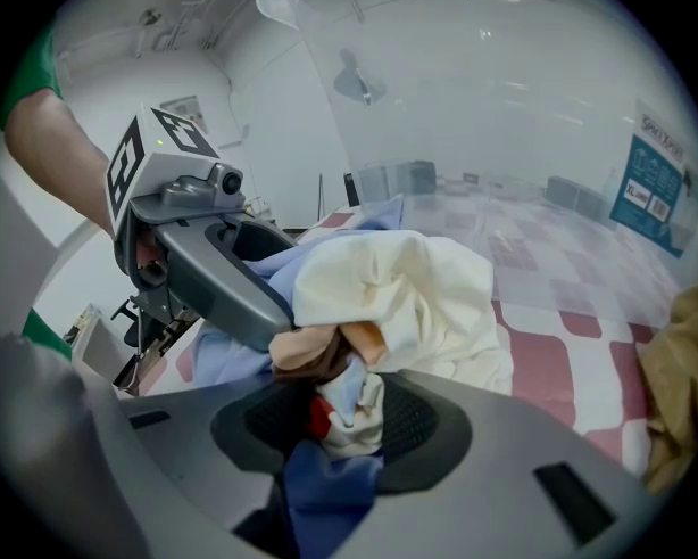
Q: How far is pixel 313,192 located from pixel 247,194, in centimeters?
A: 94.4 centimeters
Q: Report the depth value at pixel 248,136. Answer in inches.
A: 61.3 inches
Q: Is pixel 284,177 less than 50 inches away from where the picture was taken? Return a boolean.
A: false
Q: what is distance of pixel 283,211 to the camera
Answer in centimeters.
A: 216.8 centimeters
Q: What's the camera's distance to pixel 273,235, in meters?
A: 0.142 meters
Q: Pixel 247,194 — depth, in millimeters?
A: 1932 millimeters
